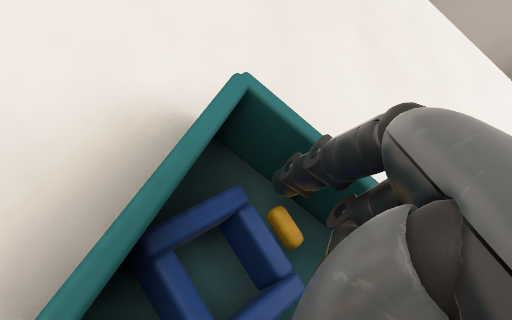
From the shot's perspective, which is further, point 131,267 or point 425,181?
point 131,267

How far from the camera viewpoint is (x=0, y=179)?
172 mm

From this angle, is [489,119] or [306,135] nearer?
[306,135]

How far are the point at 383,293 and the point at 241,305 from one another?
0.421 feet

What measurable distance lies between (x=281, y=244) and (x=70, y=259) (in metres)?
0.105

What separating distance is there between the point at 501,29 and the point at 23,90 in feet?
8.061

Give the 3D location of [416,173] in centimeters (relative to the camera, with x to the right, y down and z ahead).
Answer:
(3.7, 0.3, 9.9)

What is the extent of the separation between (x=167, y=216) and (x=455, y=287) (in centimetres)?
14.7

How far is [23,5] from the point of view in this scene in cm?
21.9

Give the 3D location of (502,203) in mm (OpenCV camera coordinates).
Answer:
(41, 7, 72)

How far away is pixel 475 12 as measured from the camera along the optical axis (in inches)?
84.79

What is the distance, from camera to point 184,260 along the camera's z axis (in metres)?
0.194

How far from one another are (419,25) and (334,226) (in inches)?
16.66

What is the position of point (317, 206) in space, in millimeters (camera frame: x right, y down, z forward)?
(35, 26, 245)

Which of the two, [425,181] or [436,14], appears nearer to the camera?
[425,181]

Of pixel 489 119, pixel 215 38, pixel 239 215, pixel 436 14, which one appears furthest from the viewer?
pixel 436 14

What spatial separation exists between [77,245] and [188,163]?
5.8 centimetres

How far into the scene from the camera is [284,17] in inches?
13.89

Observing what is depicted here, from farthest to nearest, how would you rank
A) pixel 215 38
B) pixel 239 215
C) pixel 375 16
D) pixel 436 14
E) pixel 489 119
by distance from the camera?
pixel 436 14 > pixel 489 119 > pixel 375 16 > pixel 215 38 > pixel 239 215

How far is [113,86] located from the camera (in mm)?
225

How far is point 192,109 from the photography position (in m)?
0.247

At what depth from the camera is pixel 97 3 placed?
0.247m

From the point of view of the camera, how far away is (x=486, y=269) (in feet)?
0.220
